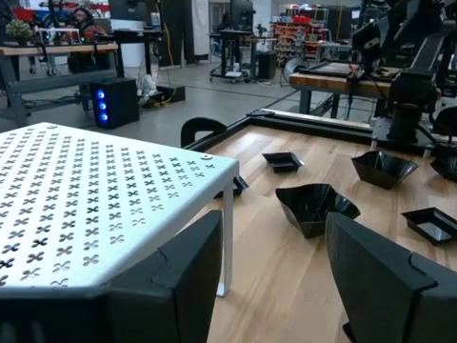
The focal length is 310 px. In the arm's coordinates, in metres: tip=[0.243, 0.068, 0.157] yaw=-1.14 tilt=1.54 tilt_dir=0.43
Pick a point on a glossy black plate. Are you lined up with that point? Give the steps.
Glossy black plate: at (310, 200)
Going straight down, the gripper lands at: (272, 306)
Error right in the picture ≈ 0.077 m
Error up in the picture ≈ 0.289 m
Picture right, in the arm's axes = (cos(yaw), sin(yaw)) = (cos(-1.14), sin(-1.14)) = (0.418, -0.909)
Picture up, in the arm's axes = (-sin(yaw), cos(yaw)) = (0.909, 0.418)
Move = error right · picture right + error up · picture up = 0.077 · (0.418, -0.909) + 0.289 · (0.909, 0.418) = (0.295, 0.051) m
New position = tip + move = (0.243, 0.068) + (0.295, 0.051) = (0.538, 0.119) m
Length of the move = √(0.295² + 0.051²) = 0.299 m
Lined up (within 0.02 m)? 0.299 ≥ 0.02, so no
